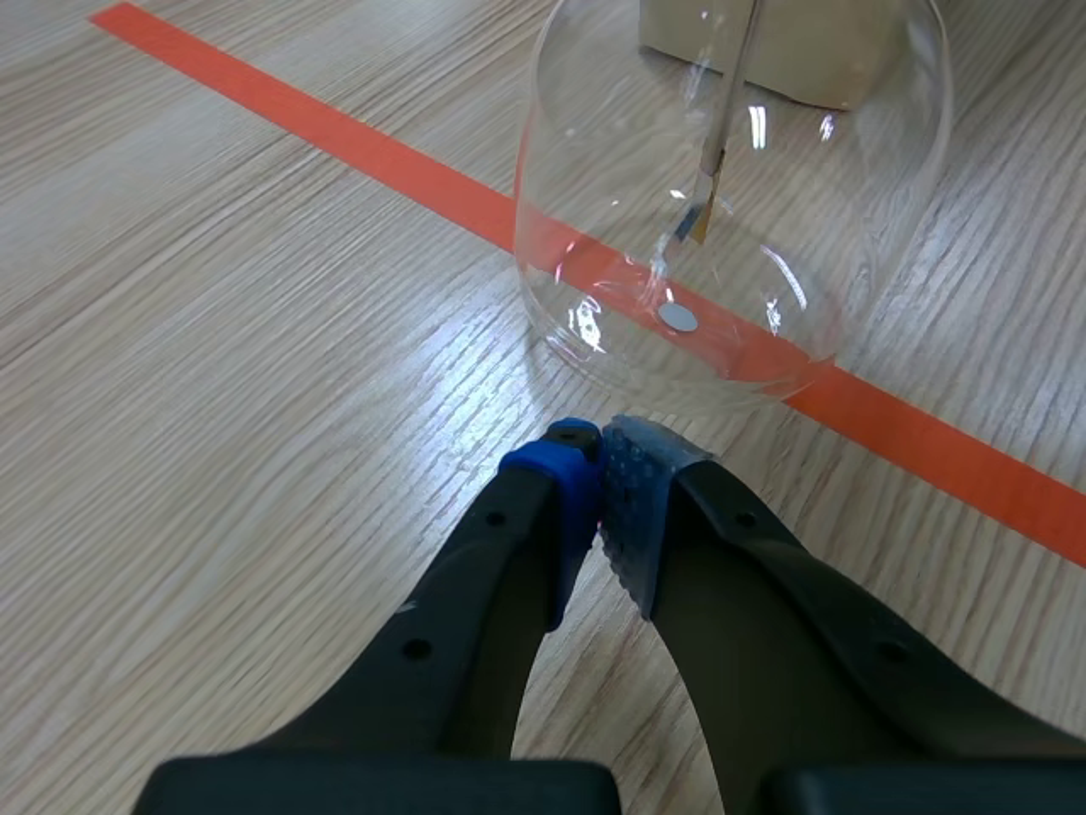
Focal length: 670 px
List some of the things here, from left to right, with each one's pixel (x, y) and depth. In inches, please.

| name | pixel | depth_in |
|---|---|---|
| beige block | [820, 53] | 9.2 |
| red tape strip | [1042, 508] | 6.4 |

